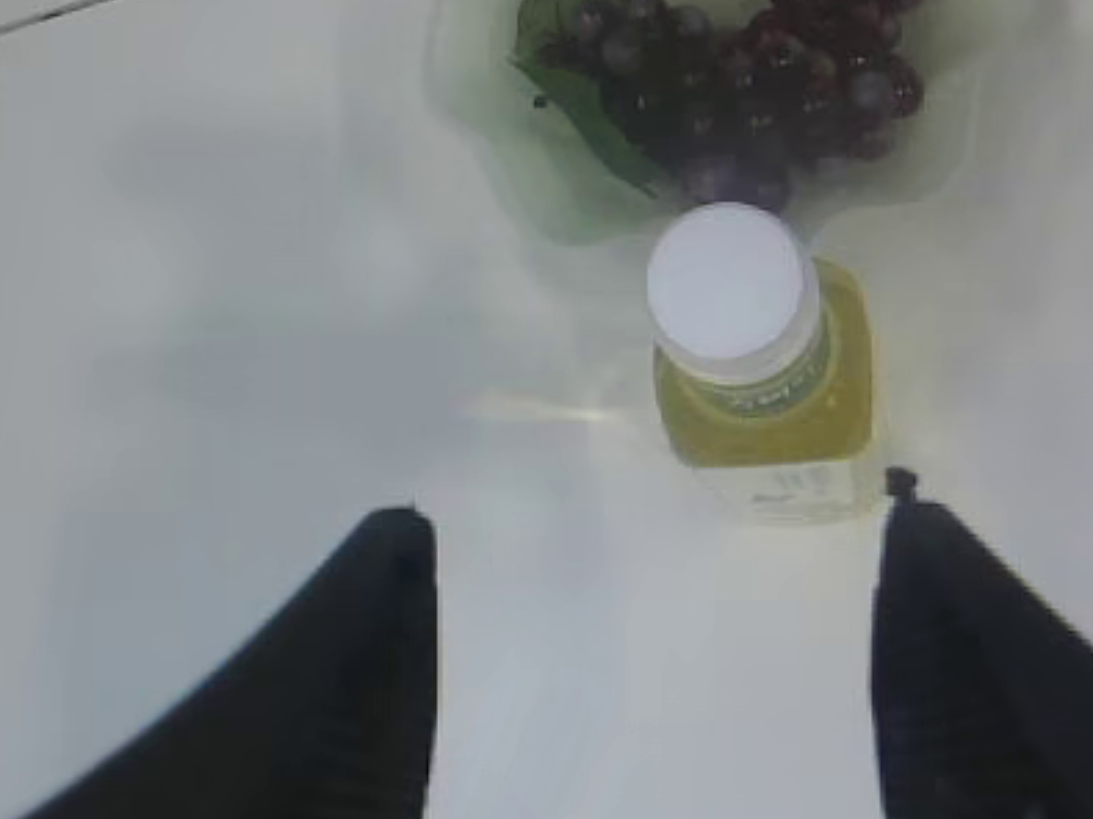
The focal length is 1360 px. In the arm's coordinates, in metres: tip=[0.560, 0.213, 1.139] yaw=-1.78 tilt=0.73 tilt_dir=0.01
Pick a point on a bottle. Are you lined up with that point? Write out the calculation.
Bottle: at (765, 330)
Where the gripper would land if lowered straight down: (848, 707)
Error right in the image ≈ -0.006 m
Error up in the image ≈ 0.075 m
Image right, in the arm's axes = (cos(yaw), sin(yaw)) = (cos(-1.78), sin(-1.78)) = (-0.208, -0.978)
Image up, in the arm's axes = (-sin(yaw), cos(yaw)) = (0.978, -0.208)
Move = error right * image right + error up * image up = -0.006 * (-0.208, -0.978) + 0.075 * (0.978, -0.208) = (0.075, -0.010) m
New position = tip + move = (0.560, 0.213) + (0.075, -0.010) = (0.635, 0.203) m
Distance to move = sqrt(0.075^2 + (-0.010)^2) = 0.076 m
Lined up (within 0.02 m)? 0.076 >= 0.02, so no
